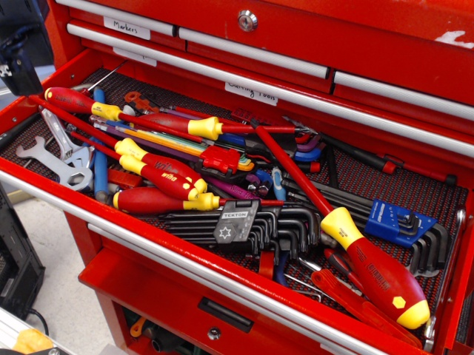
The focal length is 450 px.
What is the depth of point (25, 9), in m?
0.384
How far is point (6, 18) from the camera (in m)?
0.387
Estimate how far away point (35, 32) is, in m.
0.442
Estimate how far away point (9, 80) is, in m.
0.405
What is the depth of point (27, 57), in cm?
39.1
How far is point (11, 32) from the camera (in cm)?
37.8
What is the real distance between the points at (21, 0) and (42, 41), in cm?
7.2
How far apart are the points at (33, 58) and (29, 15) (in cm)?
8.0
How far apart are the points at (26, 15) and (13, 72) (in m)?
0.051
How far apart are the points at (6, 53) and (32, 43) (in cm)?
7.8
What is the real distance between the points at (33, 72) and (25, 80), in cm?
1.7
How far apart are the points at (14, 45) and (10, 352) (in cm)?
26.6
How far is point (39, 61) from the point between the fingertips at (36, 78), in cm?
2.7
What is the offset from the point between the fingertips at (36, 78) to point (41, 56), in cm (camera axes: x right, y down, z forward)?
-0.2, -2.5, 1.4
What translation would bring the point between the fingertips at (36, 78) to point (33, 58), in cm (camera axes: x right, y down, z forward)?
-0.9, -2.3, 1.4
